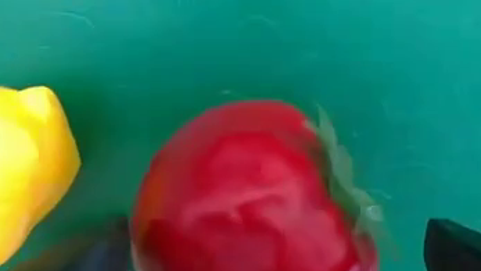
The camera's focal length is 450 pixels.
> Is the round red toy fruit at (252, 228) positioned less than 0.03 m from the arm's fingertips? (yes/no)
Yes.
